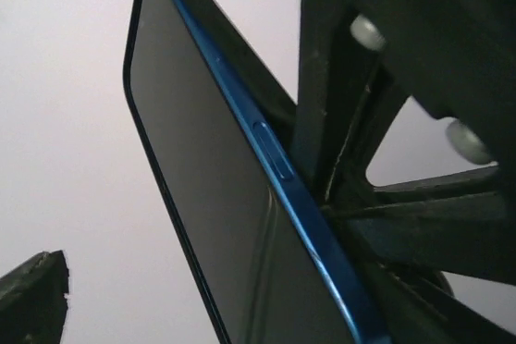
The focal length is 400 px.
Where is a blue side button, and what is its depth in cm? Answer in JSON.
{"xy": [264, 134], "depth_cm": 9.8}
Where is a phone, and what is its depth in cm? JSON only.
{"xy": [288, 301], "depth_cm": 9.3}
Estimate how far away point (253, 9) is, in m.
0.416
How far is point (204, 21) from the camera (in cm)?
12.0
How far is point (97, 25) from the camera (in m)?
0.432
